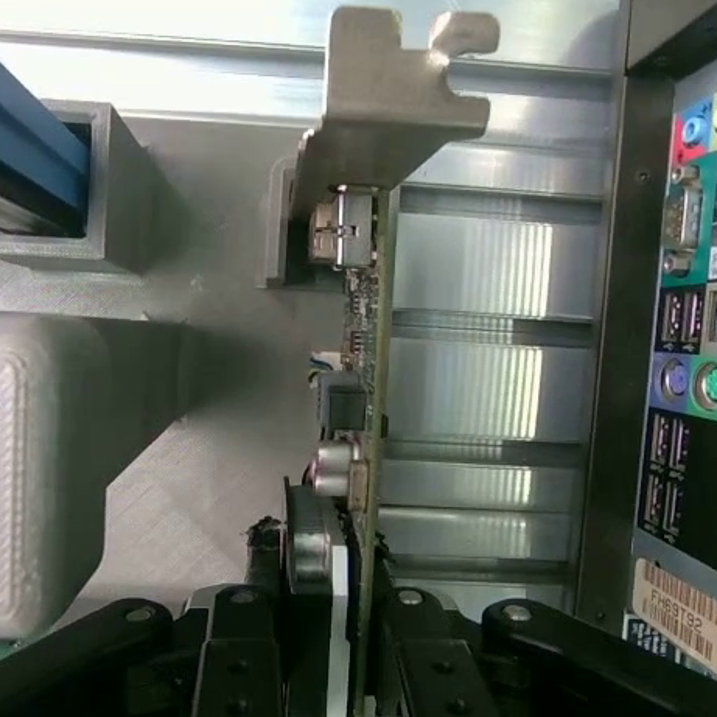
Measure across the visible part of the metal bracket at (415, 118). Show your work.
True size ~ 2.0 cm
Edges: (325, 107), (484, 128)
Size in pixels = sqrt((484 - 325)**2 + (128 - 107)**2) = 160 px
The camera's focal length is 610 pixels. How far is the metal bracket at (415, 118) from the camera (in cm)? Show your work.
Distance = focal length * true size / size in pixels = 610 * 2.0 / 160 = 7.6 cm
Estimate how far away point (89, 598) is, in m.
0.194
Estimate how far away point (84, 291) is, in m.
0.188
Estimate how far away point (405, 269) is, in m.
0.196
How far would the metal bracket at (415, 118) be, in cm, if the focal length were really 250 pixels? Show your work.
Distance = focal length * true size / size in pixels = 250 * 2.0 / 160 = 3.1 cm
